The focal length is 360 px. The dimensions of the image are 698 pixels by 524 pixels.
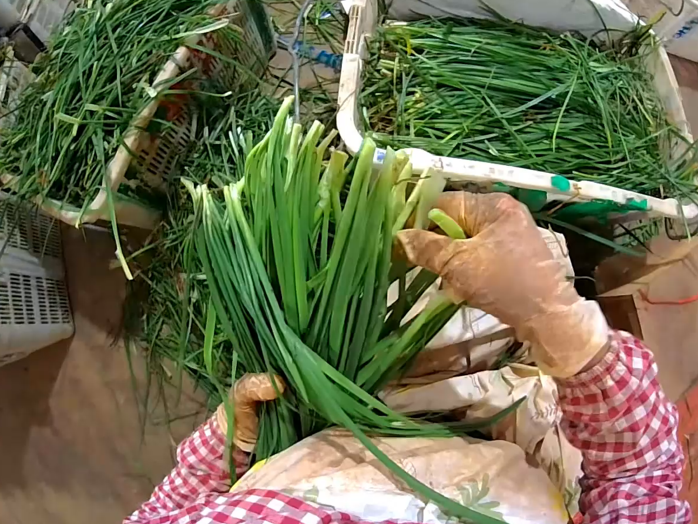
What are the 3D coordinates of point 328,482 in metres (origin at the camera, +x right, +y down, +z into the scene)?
(-0.014, 0.145, 0.207)

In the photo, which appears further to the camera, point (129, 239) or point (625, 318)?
point (129, 239)

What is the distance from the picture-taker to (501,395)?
1.125 ft

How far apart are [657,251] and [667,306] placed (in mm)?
205

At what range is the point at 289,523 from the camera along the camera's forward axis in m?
0.160

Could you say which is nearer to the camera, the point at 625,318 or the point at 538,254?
the point at 538,254

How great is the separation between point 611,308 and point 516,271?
55.0 cm

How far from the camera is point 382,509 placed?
0.612 ft

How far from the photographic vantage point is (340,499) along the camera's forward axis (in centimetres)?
19.3

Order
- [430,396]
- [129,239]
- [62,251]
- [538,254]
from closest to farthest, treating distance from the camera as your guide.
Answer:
[538,254] → [430,396] → [129,239] → [62,251]

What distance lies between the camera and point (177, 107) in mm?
590

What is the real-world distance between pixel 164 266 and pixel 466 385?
67.7 centimetres

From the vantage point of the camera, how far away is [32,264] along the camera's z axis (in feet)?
2.262

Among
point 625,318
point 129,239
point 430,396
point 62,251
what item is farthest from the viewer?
point 62,251

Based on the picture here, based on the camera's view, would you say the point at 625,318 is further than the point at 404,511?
Yes

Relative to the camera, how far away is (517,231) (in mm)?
187

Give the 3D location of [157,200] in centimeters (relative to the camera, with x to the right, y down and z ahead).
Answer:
(-39.4, -12.8, 65.9)

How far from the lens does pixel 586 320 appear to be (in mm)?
172

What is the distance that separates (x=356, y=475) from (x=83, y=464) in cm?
106.6

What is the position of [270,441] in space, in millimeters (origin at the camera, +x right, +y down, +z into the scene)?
(-72, 162, 293)

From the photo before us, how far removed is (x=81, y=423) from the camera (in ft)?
2.365

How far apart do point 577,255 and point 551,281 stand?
623 millimetres

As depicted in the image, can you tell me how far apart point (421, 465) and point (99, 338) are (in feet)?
3.071
